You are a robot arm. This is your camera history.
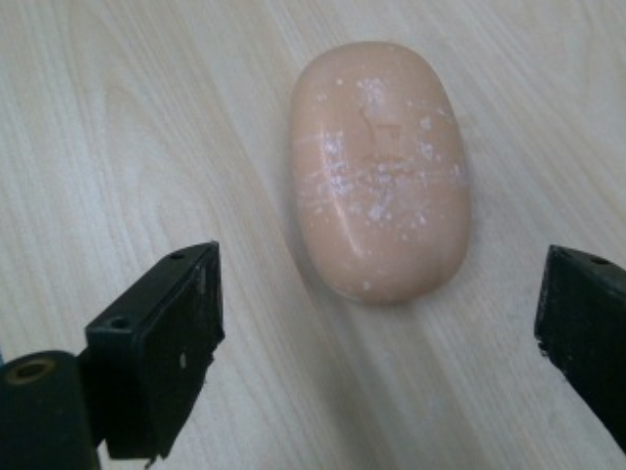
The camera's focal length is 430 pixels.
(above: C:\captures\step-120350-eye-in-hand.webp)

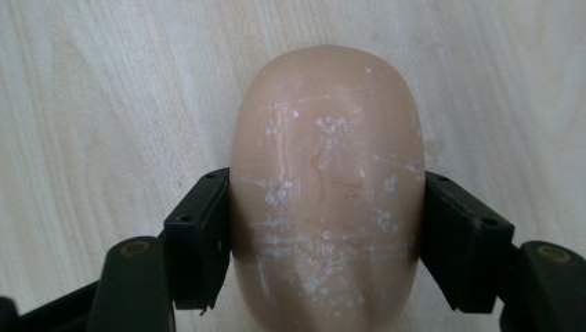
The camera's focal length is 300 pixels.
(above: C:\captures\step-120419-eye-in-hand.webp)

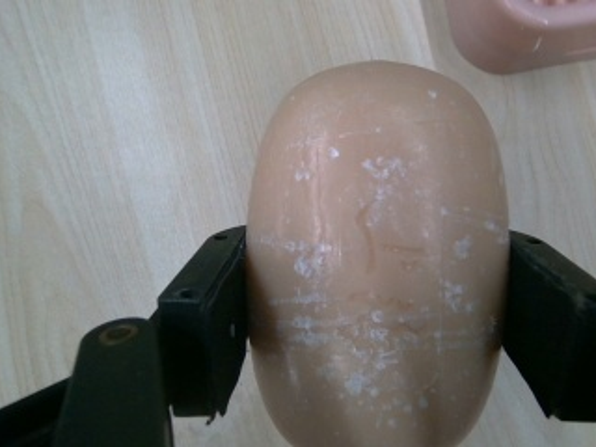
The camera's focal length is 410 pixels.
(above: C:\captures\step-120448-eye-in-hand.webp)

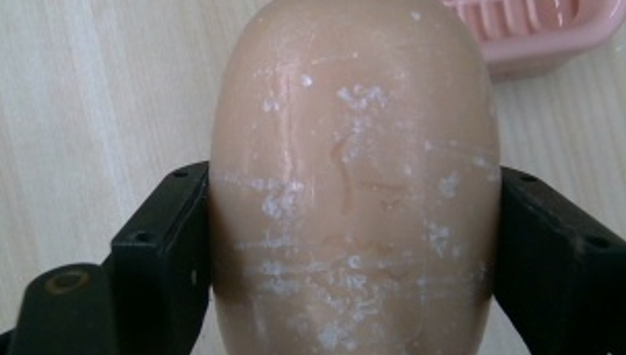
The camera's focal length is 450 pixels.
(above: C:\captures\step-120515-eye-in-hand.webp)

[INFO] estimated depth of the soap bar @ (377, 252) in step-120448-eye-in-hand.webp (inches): 2.7
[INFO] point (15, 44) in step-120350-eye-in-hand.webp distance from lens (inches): 7.0
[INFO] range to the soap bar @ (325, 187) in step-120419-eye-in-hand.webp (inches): 2.8
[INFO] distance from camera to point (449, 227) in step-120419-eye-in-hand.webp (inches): 2.9
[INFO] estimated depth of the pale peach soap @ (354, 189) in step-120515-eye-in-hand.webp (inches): 2.8
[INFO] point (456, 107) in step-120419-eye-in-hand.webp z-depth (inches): 4.3
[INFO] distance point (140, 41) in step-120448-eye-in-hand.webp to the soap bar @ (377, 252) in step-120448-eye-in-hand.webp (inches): 5.6
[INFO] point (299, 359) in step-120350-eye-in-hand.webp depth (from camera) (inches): 5.8
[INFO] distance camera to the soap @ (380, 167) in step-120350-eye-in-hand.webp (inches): 5.2
